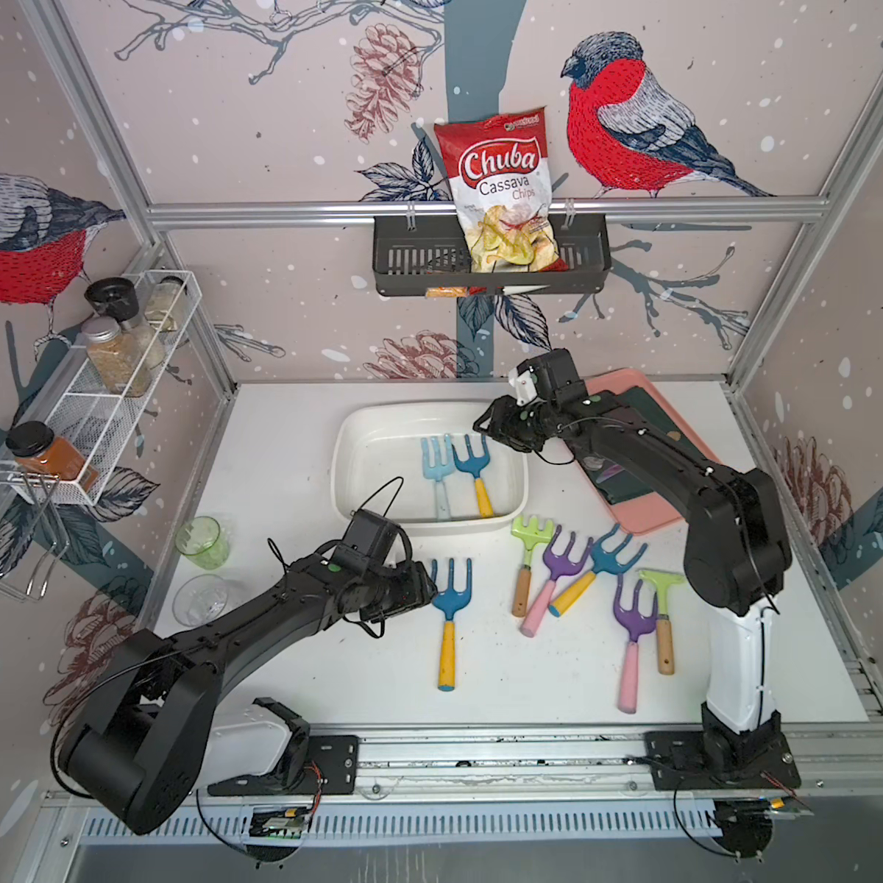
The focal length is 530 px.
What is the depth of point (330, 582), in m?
0.620
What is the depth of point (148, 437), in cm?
98.8
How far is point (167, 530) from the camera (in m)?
1.043
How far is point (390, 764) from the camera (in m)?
0.759
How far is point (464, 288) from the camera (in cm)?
91.8
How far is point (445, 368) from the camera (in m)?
1.259
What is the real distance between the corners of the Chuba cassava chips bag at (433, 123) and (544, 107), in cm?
18.1
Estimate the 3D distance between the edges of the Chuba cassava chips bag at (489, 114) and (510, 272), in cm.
24.1
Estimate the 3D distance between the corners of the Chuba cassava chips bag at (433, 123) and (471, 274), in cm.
23.3
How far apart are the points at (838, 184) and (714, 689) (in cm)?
83.8
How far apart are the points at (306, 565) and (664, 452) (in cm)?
44.1
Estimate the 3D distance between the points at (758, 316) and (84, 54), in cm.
127.2
